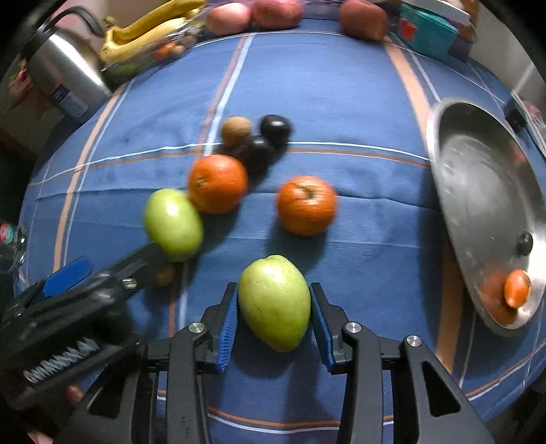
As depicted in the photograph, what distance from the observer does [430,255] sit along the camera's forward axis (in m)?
0.120

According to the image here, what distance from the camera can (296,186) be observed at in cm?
11.6

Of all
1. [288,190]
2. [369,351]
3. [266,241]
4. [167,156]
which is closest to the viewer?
[369,351]

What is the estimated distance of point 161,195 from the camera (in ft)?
0.401

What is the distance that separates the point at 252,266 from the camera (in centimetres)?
10.7

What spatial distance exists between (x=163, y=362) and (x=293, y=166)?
0.466 feet

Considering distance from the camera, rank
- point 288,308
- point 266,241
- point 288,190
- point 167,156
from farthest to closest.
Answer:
point 167,156
point 266,241
point 288,190
point 288,308

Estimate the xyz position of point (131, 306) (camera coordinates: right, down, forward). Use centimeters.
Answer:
(-11.8, 6.0, 14.0)

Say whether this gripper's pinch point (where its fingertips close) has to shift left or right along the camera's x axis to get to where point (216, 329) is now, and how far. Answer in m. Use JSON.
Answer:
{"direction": "left", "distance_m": 0.024}

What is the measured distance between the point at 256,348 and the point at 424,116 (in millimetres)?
251

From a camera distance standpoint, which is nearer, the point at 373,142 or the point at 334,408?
the point at 334,408

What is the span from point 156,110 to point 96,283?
21.6cm

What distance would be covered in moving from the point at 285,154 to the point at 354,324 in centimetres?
12.4

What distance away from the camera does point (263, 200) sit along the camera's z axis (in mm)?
144

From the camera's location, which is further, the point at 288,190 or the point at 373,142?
the point at 373,142

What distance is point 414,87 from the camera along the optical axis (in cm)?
15.1

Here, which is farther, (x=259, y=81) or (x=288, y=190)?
(x=259, y=81)

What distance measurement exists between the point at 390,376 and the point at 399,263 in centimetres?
8.1

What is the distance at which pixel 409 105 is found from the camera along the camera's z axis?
14.6cm

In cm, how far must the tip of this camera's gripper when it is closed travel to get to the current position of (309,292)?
2.8

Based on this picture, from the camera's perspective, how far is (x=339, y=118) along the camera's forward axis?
151 mm

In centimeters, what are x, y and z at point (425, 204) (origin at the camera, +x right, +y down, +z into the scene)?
(11.7, -2.3, 12.7)

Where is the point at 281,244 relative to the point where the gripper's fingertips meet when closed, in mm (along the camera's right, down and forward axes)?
(5, -30, 7)

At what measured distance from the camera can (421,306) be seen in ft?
0.373

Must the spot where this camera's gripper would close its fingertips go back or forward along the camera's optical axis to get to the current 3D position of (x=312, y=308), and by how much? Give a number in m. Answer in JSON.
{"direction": "back", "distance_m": 0.023}

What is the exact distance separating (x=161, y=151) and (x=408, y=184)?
0.711 feet

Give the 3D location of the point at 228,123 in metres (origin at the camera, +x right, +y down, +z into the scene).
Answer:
(-0.033, -0.085, 0.141)
